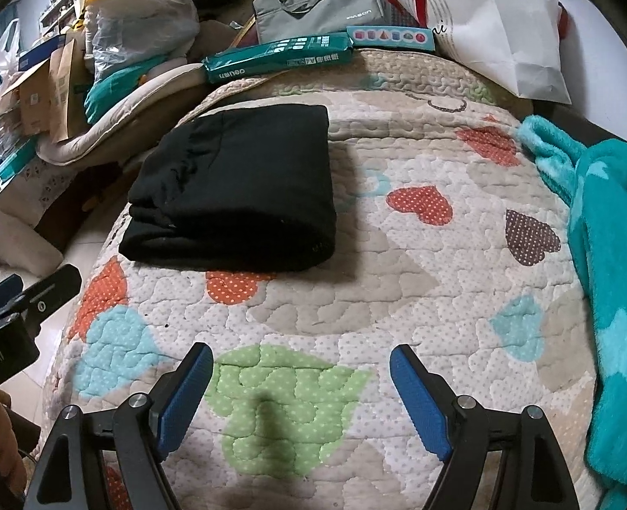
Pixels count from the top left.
Measured from the camera, the point at x=156, y=74 is 50.0 centimetres away.
Of the two, the point at x=187, y=239 and the point at x=188, y=68, the farther is the point at x=188, y=68.
Comparing the point at x=317, y=133 and the point at x=488, y=462, the smaller distance from the camera belongs to the point at x=488, y=462.
Measured from the camera, the point at x=229, y=463 is 10.5 centimetres away.
